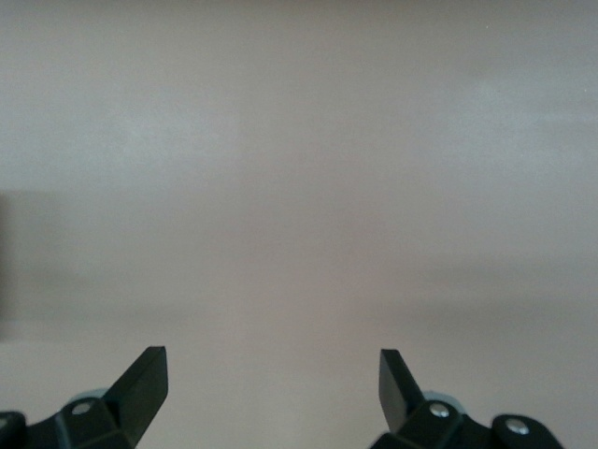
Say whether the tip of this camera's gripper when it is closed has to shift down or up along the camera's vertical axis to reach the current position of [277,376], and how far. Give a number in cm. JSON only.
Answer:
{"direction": "down", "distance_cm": 18.9}

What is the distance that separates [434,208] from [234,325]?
36.8cm

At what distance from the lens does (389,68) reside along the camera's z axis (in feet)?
1.760

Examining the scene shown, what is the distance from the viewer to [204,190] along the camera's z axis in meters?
0.568

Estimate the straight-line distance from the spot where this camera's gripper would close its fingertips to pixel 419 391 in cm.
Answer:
6.9

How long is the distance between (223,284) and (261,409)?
222mm

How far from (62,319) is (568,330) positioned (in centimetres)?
82.7

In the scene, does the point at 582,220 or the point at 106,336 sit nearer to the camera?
the point at 582,220

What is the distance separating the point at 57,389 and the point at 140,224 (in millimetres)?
328

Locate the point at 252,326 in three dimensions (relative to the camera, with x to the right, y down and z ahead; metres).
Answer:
(-0.079, 0.165, 0.589)

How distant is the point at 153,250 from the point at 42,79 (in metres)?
0.317

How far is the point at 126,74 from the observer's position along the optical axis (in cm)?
55.3

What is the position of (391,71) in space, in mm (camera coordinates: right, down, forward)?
(134, -230, 537)

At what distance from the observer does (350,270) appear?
22.54 inches

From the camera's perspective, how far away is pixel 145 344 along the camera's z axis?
60.1 centimetres

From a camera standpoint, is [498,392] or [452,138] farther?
[498,392]

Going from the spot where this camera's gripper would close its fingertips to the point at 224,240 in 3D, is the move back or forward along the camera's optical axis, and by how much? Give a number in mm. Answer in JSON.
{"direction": "forward", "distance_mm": 412}

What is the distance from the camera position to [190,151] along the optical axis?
0.562m

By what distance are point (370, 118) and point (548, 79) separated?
26.6 centimetres

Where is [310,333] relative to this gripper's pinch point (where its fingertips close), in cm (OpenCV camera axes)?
(2.6, 11.5, 42.3)

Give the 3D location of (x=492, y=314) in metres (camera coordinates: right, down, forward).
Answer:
(0.304, 0.141, 0.571)

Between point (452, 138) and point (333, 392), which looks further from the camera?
point (333, 392)

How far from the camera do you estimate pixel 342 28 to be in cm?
53.3

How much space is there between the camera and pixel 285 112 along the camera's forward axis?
550 mm

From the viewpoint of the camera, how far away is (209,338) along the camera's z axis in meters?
0.595
